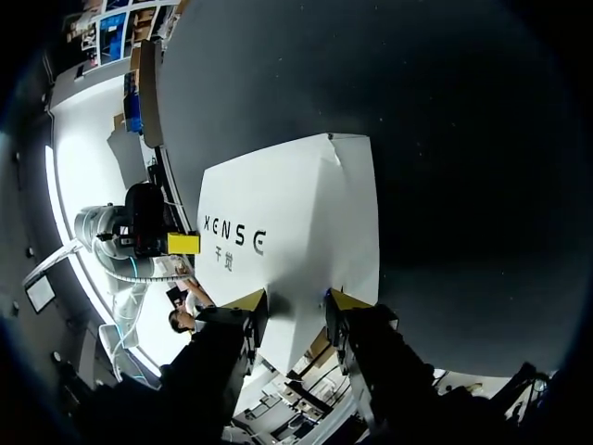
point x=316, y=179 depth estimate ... 9 centimetres
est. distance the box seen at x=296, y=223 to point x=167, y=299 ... 377 centimetres
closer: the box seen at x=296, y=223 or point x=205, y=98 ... the box seen at x=296, y=223
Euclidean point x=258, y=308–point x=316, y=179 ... 7 centimetres
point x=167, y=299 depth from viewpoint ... 271 centimetres
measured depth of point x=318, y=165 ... 9 centimetres
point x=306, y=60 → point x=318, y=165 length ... 10 centimetres
